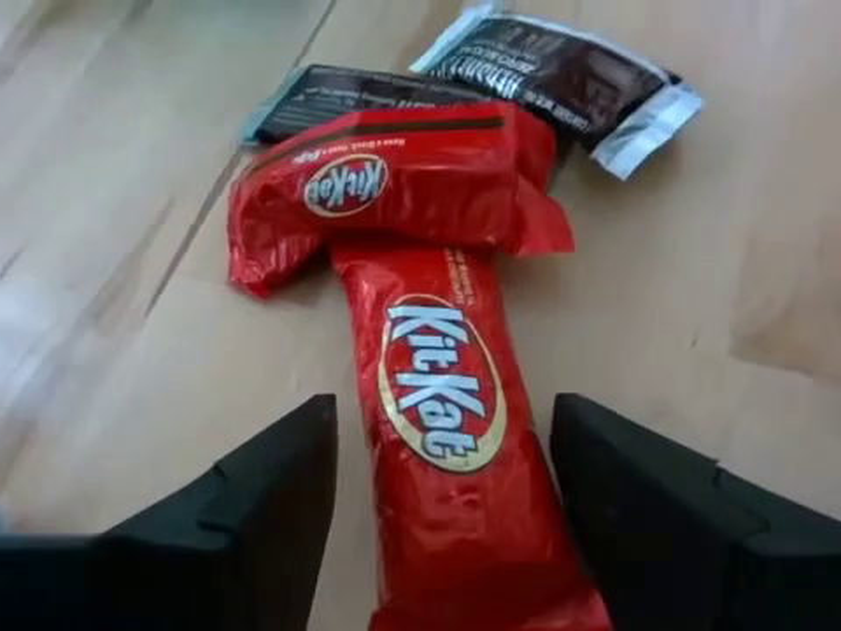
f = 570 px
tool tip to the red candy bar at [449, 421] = 1.5 centimeters
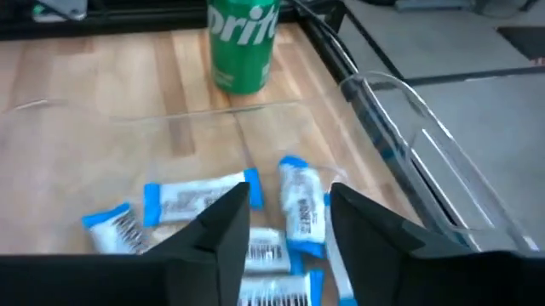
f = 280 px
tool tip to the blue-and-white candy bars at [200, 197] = 12.9 centimeters
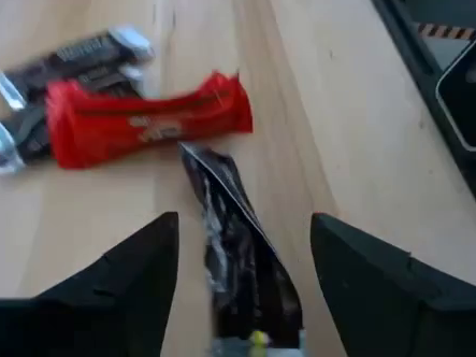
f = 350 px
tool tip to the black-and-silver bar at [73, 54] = 13.4 centimeters
